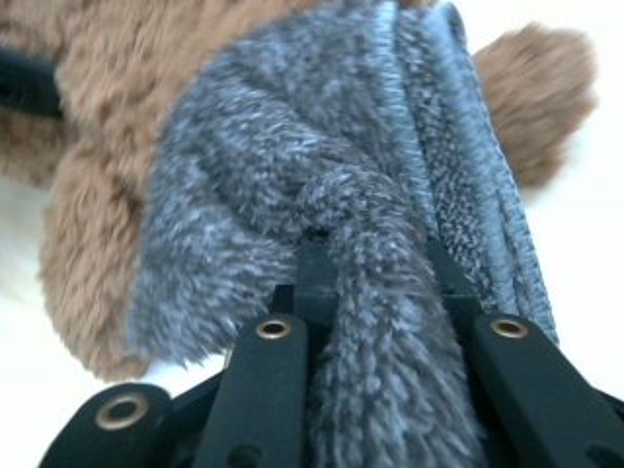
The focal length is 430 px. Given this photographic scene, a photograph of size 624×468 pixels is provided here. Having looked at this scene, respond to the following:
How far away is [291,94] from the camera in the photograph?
0.424 feet

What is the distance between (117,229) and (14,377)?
0.335 feet

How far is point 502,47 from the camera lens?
174 millimetres

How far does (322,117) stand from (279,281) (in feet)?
0.17

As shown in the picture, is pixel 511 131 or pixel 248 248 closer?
pixel 248 248

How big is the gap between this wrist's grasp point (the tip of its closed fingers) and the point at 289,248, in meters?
0.02

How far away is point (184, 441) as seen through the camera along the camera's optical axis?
0.215 ft

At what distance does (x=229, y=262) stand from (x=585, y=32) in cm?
28.0

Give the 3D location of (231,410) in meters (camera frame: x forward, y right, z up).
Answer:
(0.056, -0.011, -0.023)

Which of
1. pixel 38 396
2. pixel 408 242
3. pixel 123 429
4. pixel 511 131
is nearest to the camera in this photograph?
pixel 123 429

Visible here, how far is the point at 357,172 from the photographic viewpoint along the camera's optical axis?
0.325ft

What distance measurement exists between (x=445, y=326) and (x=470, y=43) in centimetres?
25.1

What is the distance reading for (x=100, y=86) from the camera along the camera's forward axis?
17.8 centimetres

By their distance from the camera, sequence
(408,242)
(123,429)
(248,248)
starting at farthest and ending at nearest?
(248,248) > (408,242) > (123,429)

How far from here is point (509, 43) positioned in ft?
0.57

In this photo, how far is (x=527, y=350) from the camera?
6.6cm

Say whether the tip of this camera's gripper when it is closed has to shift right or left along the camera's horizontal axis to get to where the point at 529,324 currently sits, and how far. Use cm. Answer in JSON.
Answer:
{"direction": "right", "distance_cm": 2.5}

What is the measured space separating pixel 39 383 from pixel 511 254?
8.44 inches

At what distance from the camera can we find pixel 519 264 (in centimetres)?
11.5

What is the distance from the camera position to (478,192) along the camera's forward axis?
0.374 feet

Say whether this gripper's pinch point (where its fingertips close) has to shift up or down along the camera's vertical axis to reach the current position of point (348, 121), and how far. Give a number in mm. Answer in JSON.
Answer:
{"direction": "up", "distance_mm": 38}

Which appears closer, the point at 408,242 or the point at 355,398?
the point at 355,398

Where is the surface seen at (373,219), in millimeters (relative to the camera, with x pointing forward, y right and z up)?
(89, 13, 3)

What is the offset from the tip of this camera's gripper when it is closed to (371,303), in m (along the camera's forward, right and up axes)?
(-0.039, -0.003, -0.006)

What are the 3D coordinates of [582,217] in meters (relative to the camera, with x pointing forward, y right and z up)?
(0.202, 0.133, 0.008)

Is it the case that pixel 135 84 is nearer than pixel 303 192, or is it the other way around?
pixel 303 192

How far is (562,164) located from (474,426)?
7.89 inches
